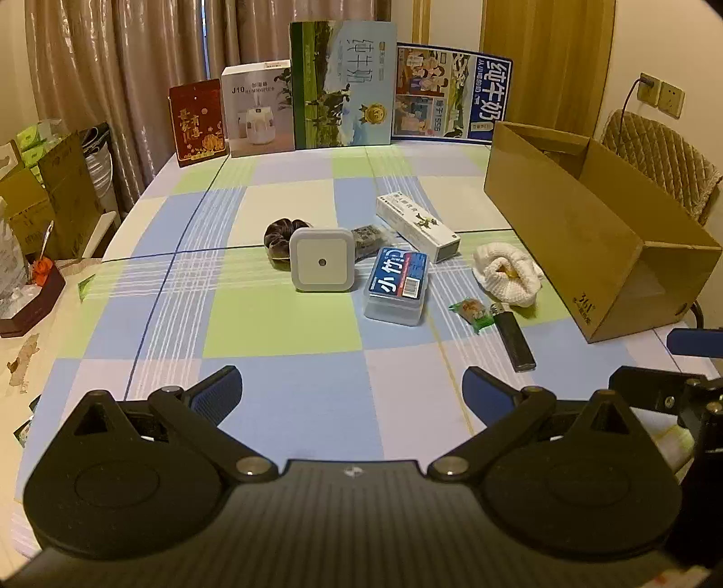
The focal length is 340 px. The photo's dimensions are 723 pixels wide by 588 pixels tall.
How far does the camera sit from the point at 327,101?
58.6 centimetres

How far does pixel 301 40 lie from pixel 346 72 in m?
0.110

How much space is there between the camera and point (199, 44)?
105.9 centimetres

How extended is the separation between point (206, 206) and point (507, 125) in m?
0.488

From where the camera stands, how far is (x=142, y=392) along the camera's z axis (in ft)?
0.809

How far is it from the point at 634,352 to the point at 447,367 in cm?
23.3

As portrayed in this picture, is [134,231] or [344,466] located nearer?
[344,466]

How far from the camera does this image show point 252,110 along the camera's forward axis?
0.565m

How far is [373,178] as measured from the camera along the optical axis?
55.0 cm

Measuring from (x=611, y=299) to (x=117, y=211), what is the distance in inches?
69.46

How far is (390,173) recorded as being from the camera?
1.872ft

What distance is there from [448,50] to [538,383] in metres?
0.657

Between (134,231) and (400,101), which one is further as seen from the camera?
(400,101)

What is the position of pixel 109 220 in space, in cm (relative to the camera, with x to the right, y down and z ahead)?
(-101.5, -27.5, 112.0)

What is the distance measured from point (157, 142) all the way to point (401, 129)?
1.274 metres

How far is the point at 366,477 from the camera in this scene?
0.057 m

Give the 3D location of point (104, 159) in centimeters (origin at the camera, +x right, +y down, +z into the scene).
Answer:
(-109.5, -56.0, 111.0)

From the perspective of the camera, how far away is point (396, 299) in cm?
30.2

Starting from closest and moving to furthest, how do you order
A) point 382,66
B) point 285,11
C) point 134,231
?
point 134,231, point 382,66, point 285,11

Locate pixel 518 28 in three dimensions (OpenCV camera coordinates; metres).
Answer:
(0.422, -0.659, 0.593)

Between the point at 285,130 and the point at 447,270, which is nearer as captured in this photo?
the point at 447,270

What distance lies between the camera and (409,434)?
0.233 m

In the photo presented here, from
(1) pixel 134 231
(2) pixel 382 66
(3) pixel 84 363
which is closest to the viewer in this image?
(3) pixel 84 363
